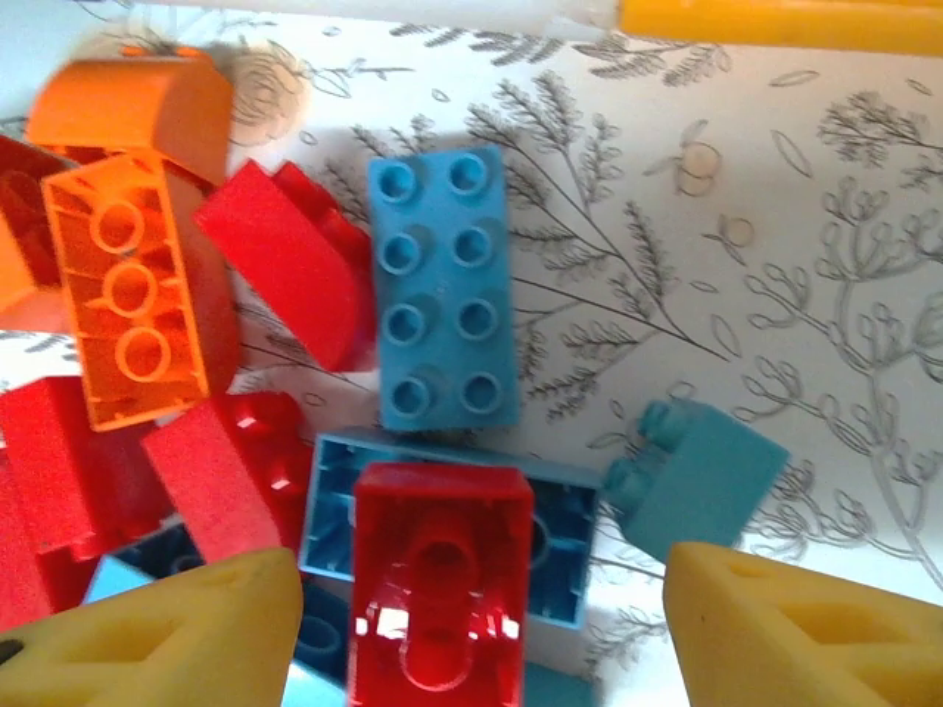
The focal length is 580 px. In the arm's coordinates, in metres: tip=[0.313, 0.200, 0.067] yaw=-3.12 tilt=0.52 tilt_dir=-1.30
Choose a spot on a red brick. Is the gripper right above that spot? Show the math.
Red brick: pixel (439, 582)
Spot straight below the gripper: (489, 556)
Error right in the picture: about -0.009 m
Error up in the picture: about -0.005 m
Picture right, in the arm's axes = (cos(yaw), sin(yaw)) = (cos(-3.12), sin(-3.12)) = (-1.000, -0.022)
Picture up, in the arm's axes = (-sin(yaw), cos(yaw)) = (0.022, -1.000)
Move = error right * picture right + error up * picture up = -0.009 * (-1.000, -0.022) + (-0.005) * (0.022, -1.000) = (0.009, 0.005) m
Goal = tip + move = (0.313, 0.200) + (0.009, 0.005) = (0.322, 0.205) m
Length of the move = sqrt(0.009^2 + 0.005^2) = 0.010 m
Lined up (within 0.02 m)? 0.010 < 0.02, so yes
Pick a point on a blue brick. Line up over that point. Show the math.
Blue brick: pixel (568, 516)
Spot straight below the gripper: (489, 556)
Error right in the picture: about 0.014 m
Error up in the picture: about 0.002 m
Picture right, in the arm's axes = (cos(yaw), sin(yaw)) = (cos(-3.12), sin(-3.12)) = (-1.000, -0.022)
Picture up, in the arm's axes = (-sin(yaw), cos(yaw)) = (0.022, -1.000)
Move = error right * picture right + error up * picture up = 0.014 * (-1.000, -0.022) + 0.002 * (0.022, -1.000) = (-0.014, -0.002) m
Goal = tip + move = (0.313, 0.200) + (-0.014, -0.002) = (0.299, 0.198) m
Length of the move = sqrt((-0.014)^2 + (-0.002)^2) = 0.014 m
Lined up before moving (within 0.02 m)? 0.014 < 0.02, so yes
